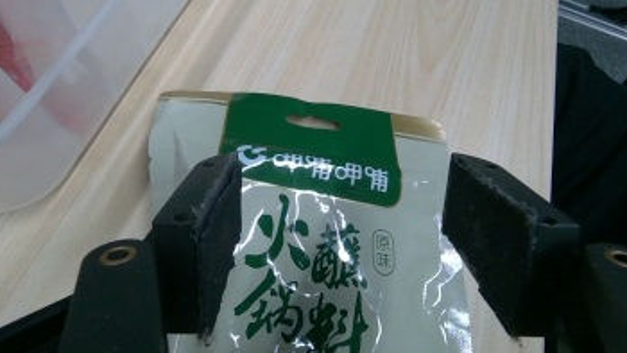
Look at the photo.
how far away is the green header at (337, 162) from the camera in this shot ~6.2 in
how far away is the green header at (337, 162) from the green packet at (344, 294) ~2.0 in
Need to know how long the green header at (337, 162) is before moving on. ~2.8 in
Could you estimate how far the green packet at (344, 294) is from the camera? ~5.3 in
